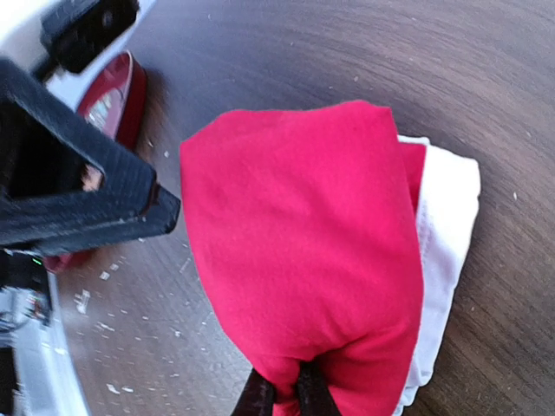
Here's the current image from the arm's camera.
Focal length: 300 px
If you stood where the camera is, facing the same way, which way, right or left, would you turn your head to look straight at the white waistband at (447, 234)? right
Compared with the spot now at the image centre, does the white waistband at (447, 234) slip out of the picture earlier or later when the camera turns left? earlier
